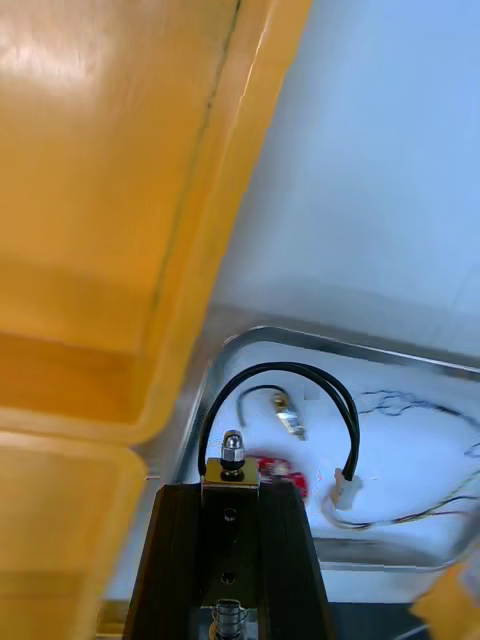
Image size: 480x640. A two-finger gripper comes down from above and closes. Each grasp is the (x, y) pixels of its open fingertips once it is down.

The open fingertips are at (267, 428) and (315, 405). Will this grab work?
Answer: Yes

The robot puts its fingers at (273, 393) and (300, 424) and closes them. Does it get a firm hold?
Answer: No

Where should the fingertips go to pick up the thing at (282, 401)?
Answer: [[268, 422], [307, 405]]

